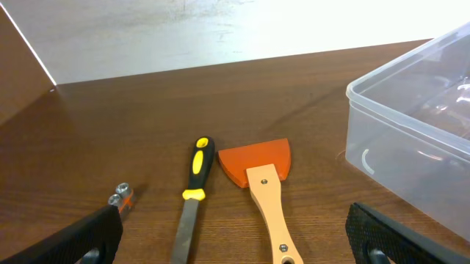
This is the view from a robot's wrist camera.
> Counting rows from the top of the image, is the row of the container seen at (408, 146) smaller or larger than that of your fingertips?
smaller
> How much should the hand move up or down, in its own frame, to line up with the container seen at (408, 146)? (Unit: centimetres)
down: 2.9 cm
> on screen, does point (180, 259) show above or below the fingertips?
below
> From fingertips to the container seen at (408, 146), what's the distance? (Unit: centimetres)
18.9 cm
